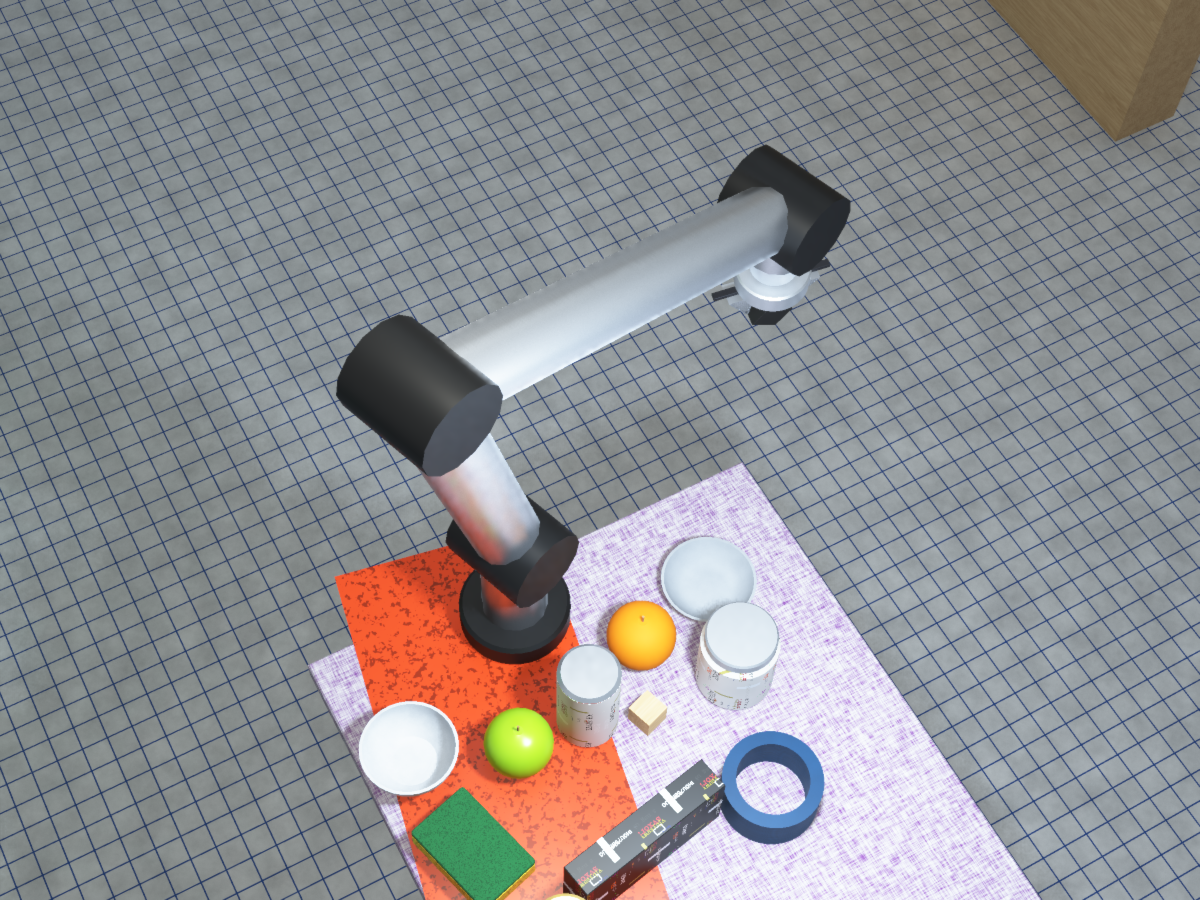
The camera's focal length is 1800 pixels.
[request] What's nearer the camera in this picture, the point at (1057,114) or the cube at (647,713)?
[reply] The cube at (647,713).
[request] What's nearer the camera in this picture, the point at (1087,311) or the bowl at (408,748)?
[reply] The bowl at (408,748).
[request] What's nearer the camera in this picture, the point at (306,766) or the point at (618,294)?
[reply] The point at (618,294).
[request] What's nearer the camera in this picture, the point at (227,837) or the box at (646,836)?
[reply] The box at (646,836).
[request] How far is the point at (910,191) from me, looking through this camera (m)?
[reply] 3.40 m.
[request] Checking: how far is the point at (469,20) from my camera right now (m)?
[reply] 3.61 m.
